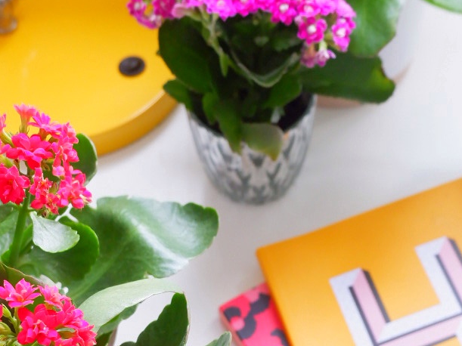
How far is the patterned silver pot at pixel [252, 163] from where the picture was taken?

63.5 cm

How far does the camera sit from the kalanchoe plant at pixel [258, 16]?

55.3 cm

